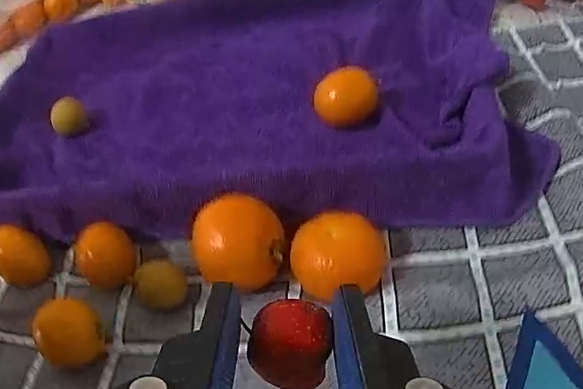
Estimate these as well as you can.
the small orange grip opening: 4 cm
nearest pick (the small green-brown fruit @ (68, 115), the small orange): the small orange
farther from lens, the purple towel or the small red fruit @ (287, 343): the purple towel
